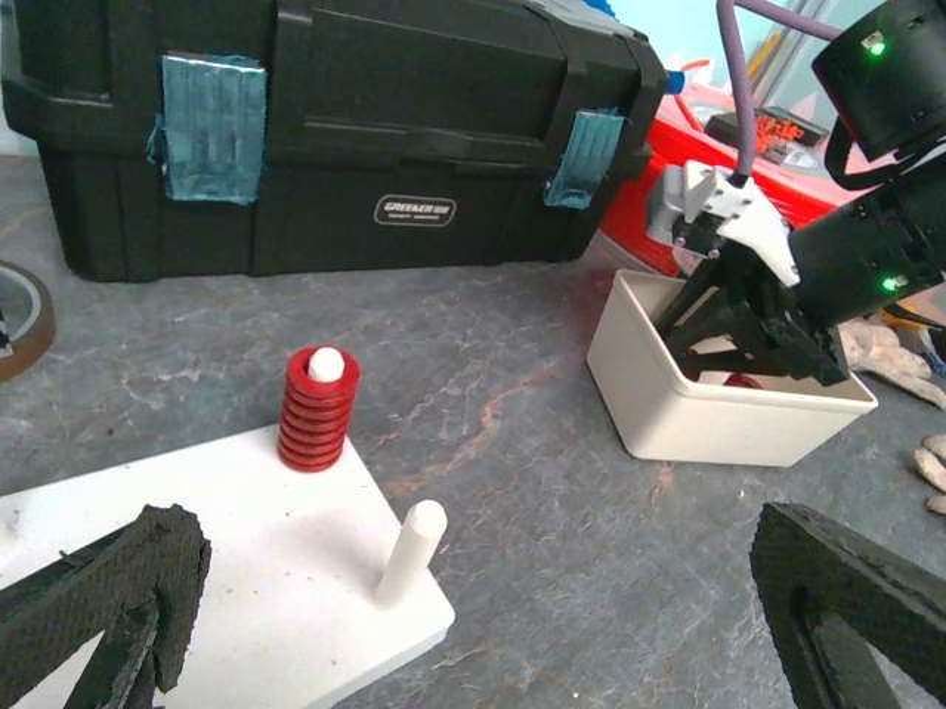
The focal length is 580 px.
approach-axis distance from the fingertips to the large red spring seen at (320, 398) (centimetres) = 13.9
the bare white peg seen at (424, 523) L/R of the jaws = left
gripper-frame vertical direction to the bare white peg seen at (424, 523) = down
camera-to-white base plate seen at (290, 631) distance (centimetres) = 21.4
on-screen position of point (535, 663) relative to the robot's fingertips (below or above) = below
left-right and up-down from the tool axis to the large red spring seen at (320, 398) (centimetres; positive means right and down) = (-7.0, 4.7)
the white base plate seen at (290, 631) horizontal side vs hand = left
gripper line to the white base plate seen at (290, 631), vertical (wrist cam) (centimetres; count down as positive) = 11.3
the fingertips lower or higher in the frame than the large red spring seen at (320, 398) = lower
